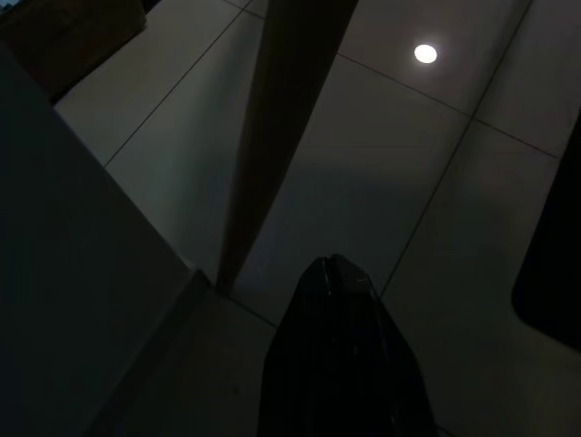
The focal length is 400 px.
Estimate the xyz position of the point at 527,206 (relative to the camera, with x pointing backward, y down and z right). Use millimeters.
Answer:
(-800, -24, 474)

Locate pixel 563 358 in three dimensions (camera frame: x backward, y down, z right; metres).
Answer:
(-0.731, 0.257, 0.502)

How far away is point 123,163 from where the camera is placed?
2.744ft

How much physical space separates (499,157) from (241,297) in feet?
1.952

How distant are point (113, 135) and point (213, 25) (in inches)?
13.71

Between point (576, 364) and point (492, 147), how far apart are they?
442mm

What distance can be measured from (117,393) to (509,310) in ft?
2.287

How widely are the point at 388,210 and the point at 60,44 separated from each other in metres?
0.744

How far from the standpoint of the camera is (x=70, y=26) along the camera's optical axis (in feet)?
2.756

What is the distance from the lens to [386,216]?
0.794m

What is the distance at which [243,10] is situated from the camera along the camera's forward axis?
0.970 metres

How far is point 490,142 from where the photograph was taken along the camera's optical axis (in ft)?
2.775

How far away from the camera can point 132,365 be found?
2.130 feet

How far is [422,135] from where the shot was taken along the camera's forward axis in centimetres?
85.1

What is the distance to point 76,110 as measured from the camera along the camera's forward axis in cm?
88.1

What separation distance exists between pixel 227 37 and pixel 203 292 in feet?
1.912

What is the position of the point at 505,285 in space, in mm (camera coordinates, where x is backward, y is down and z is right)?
(-758, 126, 407)

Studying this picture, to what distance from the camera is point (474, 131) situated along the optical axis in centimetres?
85.4
